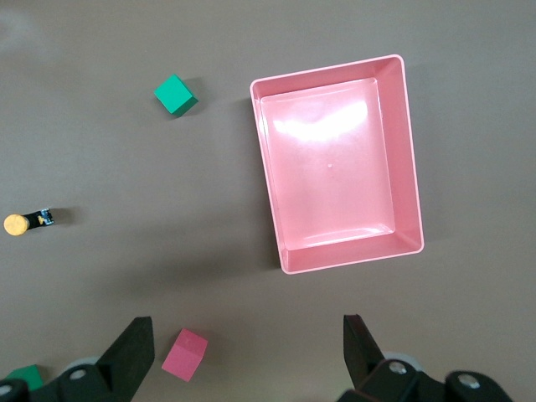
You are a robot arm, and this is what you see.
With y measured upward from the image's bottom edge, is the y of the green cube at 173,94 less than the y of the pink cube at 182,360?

no

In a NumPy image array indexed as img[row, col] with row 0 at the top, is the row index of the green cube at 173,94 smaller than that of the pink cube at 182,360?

yes

